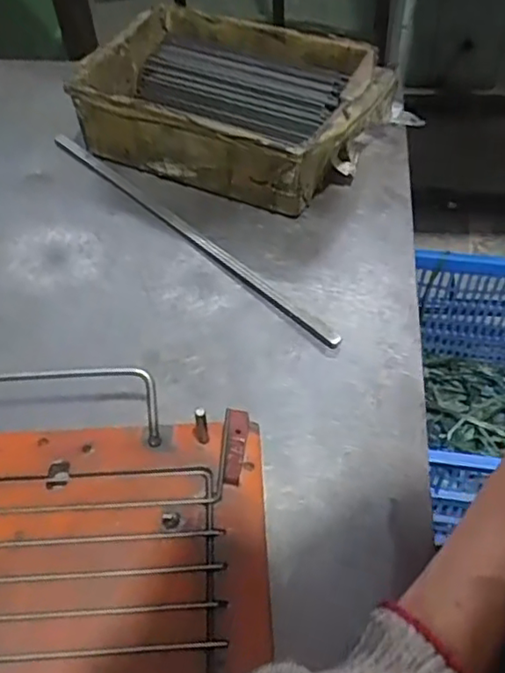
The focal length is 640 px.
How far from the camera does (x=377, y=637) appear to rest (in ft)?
0.942

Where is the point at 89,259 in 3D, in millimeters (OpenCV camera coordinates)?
(-137, -65, 538)

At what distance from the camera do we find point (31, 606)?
1.156ft

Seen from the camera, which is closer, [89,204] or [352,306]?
[352,306]

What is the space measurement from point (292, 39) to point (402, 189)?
0.603 feet

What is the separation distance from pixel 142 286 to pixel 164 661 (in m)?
0.281

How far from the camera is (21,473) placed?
0.403 m

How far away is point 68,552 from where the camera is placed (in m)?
0.370

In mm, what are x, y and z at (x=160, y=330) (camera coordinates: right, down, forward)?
(-71, -4, 491)

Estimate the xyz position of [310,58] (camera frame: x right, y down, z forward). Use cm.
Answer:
(5.5, -26.6, 60.5)

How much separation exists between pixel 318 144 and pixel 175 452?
0.260 m

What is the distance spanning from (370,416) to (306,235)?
0.178 meters

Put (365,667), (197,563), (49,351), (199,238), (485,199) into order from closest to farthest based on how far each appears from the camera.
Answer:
(365,667) → (197,563) → (49,351) → (199,238) → (485,199)

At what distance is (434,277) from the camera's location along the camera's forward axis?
43.92 inches

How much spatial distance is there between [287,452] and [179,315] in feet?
0.472

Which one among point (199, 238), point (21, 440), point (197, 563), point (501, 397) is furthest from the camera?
point (501, 397)

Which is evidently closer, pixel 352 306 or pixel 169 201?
pixel 352 306

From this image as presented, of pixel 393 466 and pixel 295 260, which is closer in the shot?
pixel 393 466

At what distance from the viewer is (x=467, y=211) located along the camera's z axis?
1.578 meters

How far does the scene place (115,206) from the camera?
1.883ft

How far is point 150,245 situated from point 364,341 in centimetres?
20.0

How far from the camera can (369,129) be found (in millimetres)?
610

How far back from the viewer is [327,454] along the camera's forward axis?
0.422 m
